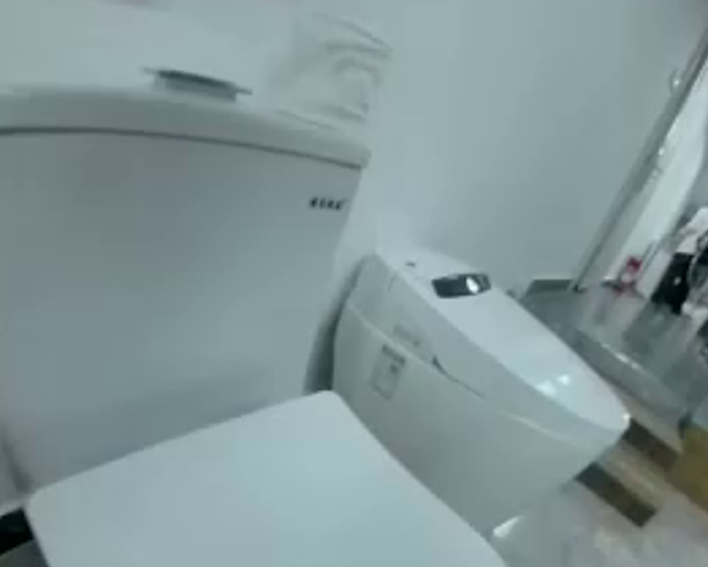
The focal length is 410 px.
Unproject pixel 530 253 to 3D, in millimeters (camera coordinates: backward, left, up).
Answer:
(-1813, -781, 166)

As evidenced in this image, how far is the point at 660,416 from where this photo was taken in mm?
1449

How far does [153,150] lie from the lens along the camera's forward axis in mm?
292

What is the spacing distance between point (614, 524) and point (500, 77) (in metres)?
1.382

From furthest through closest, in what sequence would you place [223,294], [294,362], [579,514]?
[579,514] → [294,362] → [223,294]

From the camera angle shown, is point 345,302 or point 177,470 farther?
point 345,302

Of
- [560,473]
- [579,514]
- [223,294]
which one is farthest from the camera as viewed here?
[579,514]

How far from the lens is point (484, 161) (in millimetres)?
1163

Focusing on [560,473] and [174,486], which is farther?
[560,473]

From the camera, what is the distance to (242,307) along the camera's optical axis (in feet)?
1.342

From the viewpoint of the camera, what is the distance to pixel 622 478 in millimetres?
1118

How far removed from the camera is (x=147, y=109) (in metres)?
0.278

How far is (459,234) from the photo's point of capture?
125.2 centimetres

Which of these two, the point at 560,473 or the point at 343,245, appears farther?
the point at 343,245

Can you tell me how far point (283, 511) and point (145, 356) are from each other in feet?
0.602

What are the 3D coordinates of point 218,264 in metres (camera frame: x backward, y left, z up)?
(-0.370, 0.118, 0.020)

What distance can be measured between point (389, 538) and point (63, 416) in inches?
12.17

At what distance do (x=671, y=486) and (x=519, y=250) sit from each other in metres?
1.253

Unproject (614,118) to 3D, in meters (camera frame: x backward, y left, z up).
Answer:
(-1.778, -1.160, 0.857)

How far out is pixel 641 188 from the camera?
2652mm

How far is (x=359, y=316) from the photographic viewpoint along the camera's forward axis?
0.872m

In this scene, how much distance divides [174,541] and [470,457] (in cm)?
60.9

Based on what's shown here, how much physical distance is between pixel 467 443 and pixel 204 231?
60.8cm
